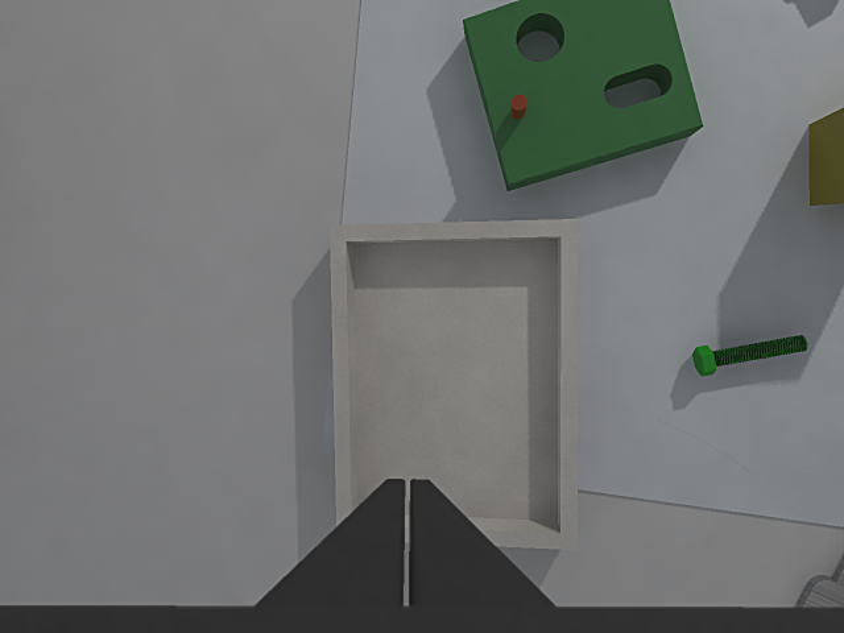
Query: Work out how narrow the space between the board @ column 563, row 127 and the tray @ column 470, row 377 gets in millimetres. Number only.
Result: 12
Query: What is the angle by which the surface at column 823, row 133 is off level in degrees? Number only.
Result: 90
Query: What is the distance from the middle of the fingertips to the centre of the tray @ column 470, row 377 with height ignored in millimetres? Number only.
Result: 12
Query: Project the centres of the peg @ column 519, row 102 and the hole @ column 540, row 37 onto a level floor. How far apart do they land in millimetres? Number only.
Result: 26
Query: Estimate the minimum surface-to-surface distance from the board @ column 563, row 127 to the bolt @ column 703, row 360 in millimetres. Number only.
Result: 73
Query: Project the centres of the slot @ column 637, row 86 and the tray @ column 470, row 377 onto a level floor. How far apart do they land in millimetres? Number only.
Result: 120
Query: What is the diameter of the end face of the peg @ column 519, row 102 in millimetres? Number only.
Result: 5
